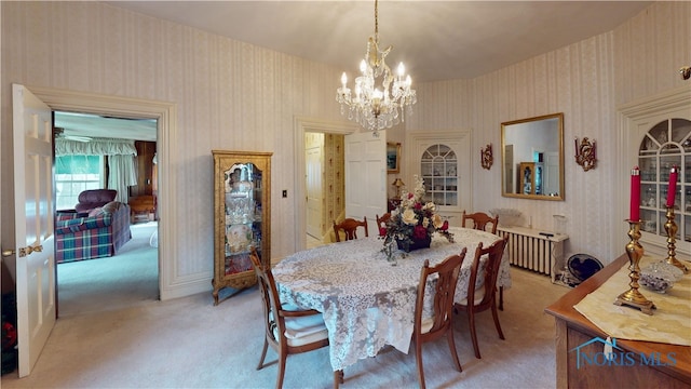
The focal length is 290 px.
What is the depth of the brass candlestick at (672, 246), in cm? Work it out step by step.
Edges: (667, 208), (685, 273)
Actual size ≈ 34.7 cm
Apparent size = sqrt((685 - 667)^2 + (273 - 208)^2) = 67 px
Distance from the camera = focal length * actual size / apparent size = 290 * 34.7 / 67 = 150.2 cm
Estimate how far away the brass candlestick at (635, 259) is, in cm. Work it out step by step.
Edges: (638, 221), (623, 306)
Actual size ≈ 33.8 cm
Apparent size = sqrt((638 - 623)^2 + (306 - 221)^2) = 86 px
Distance from the camera = focal length * actual size / apparent size = 290 * 33.8 / 86 = 114.0 cm
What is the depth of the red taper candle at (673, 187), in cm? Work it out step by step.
Edges: (674, 167), (670, 208)
Actual size ≈ 18.3 cm
Apparent size = sqrt((674 - 670)^2 + (208 - 167)^2) = 41 px
Distance from the camera = focal length * actual size / apparent size = 290 * 18.3 / 41 = 129.4 cm
